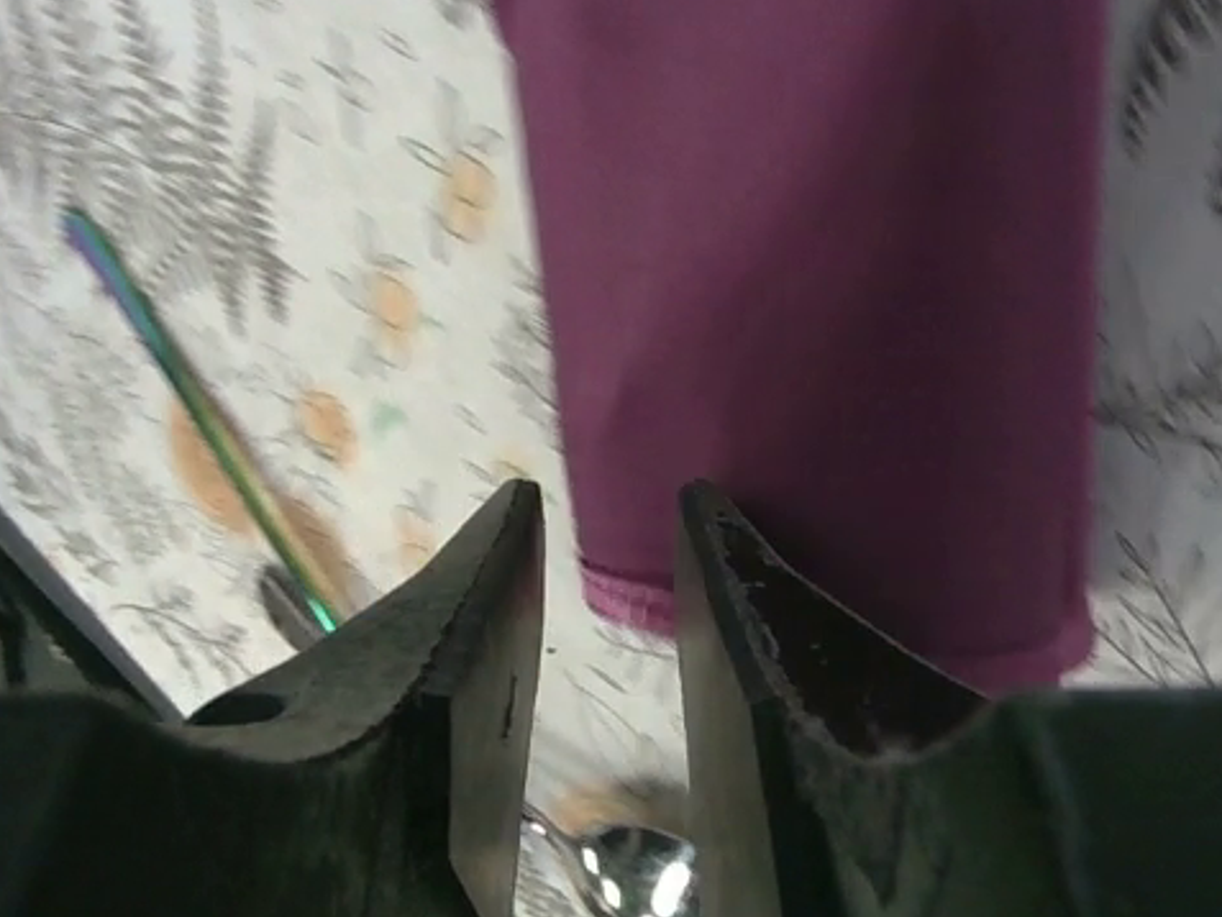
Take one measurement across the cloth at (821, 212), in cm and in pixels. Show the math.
Real size ~ 7.9 cm
Opposite edges: (536, 212), (1097, 212)
Size in the image = 1097 - 536 = 561 px
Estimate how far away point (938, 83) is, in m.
0.129
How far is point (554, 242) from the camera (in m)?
0.170
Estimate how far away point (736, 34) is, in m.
0.142
